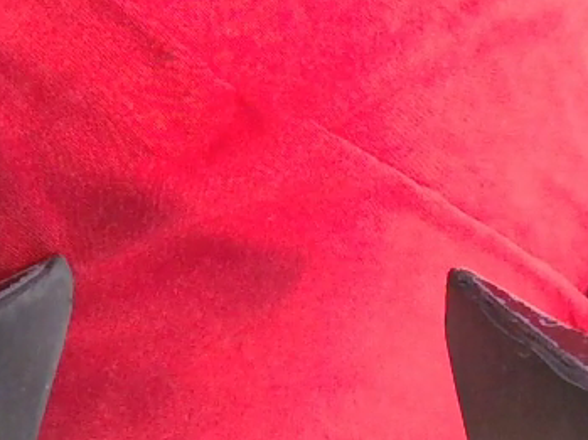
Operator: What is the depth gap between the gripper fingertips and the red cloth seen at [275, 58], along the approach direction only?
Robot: 6.6 centimetres.
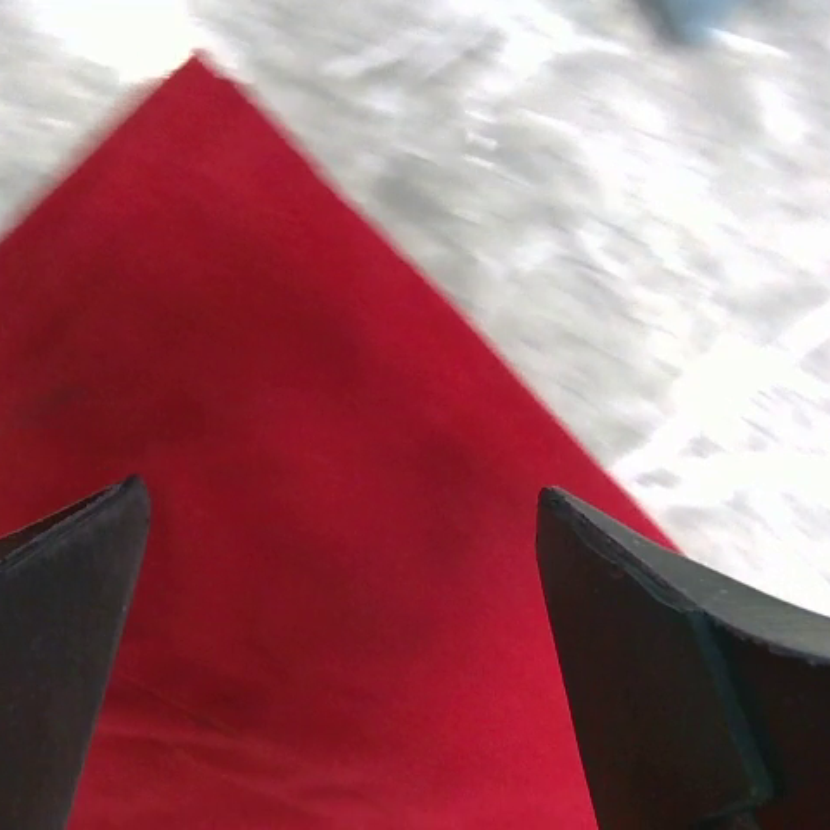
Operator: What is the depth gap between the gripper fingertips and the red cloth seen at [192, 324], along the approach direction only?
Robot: 3.2 centimetres.
